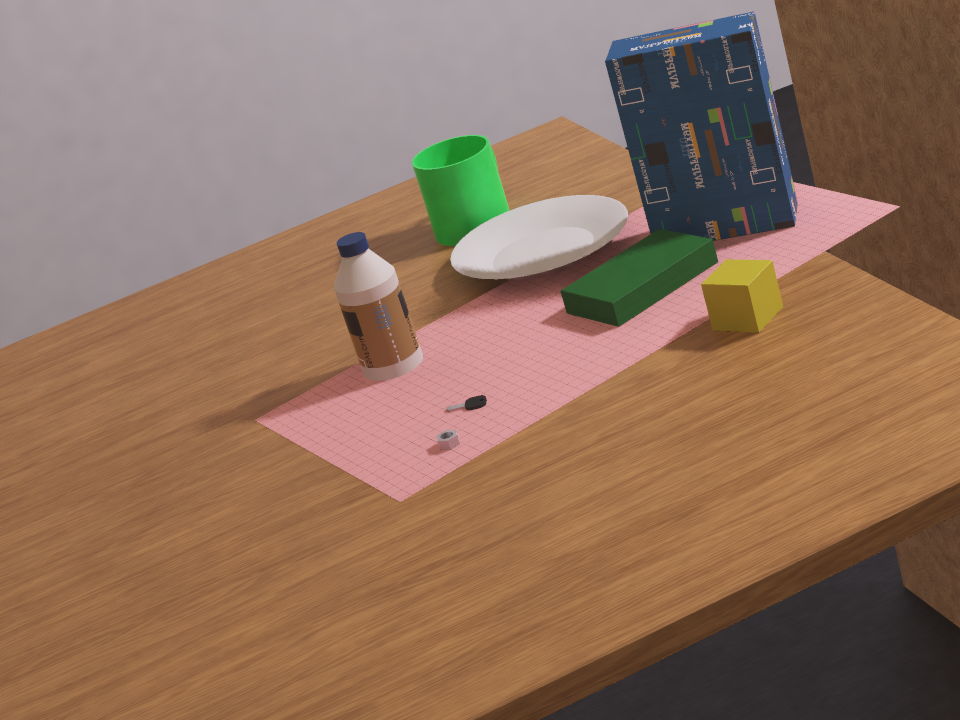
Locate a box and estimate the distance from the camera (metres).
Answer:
(639, 277), 1.953 metres

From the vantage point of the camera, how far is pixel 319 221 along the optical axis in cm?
243.4

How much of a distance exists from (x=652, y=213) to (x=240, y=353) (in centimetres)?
47.5

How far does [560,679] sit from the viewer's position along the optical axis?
1442 mm

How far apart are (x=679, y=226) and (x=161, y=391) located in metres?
0.583

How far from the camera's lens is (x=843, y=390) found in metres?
1.696

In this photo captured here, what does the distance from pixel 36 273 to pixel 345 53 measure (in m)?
0.912

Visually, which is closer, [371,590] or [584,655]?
[584,655]

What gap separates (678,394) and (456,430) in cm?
21.4

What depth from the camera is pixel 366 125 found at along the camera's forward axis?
15.714ft

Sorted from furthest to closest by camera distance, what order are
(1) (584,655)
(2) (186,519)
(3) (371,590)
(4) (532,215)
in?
(4) (532,215) > (2) (186,519) > (3) (371,590) > (1) (584,655)

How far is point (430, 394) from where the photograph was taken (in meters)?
1.914

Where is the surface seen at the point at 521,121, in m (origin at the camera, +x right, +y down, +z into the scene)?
(0.104, -0.599, 4.902)

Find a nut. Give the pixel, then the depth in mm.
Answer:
[448,440], 1796 mm

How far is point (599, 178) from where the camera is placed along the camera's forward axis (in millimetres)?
2298

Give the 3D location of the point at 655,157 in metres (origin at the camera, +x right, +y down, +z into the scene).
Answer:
(0.181, -0.209, 2.015)

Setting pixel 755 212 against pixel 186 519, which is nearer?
pixel 186 519

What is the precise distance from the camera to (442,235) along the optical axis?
2242 mm

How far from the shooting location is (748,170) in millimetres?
2003
